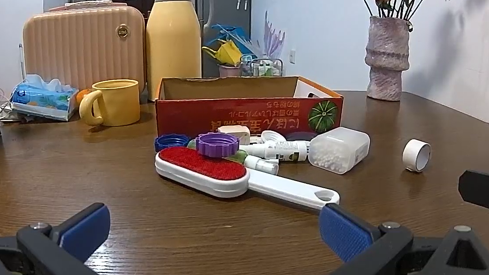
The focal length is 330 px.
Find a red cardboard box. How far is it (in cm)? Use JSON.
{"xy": [191, 108], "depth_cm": 52.7}
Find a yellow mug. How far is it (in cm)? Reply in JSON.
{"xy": [112, 104], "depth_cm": 60.9}
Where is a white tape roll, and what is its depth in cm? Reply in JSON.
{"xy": [416, 154], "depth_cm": 40.3}
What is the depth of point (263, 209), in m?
0.348
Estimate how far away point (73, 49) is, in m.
0.718
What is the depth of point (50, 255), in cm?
7.3
